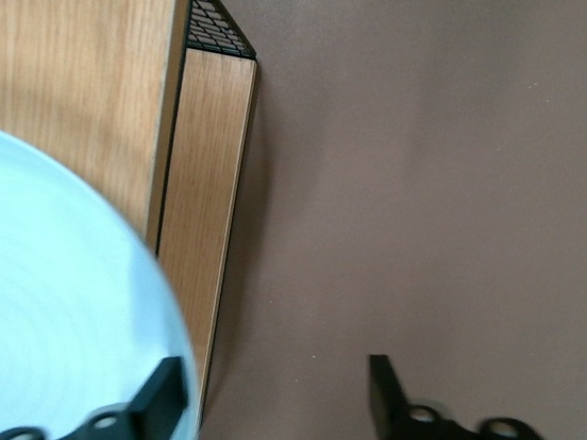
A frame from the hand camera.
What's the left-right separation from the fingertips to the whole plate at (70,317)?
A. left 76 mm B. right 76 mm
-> A.
